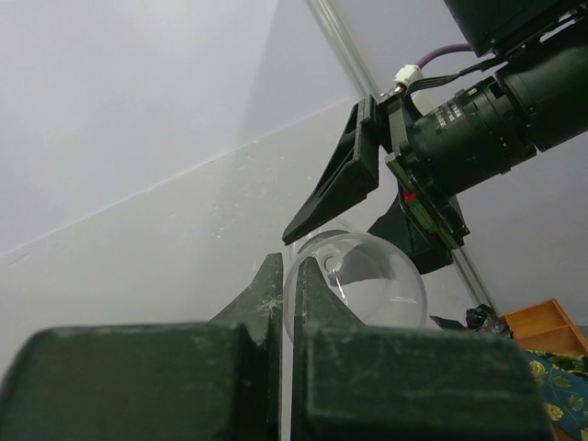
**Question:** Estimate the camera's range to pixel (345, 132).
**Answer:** Roughly 263 millimetres.

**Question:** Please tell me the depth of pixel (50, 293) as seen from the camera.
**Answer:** Roughly 501 millimetres.

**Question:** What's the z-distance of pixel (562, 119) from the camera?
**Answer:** Roughly 189 millimetres.

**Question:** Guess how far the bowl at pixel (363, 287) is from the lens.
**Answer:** Roughly 152 millimetres.

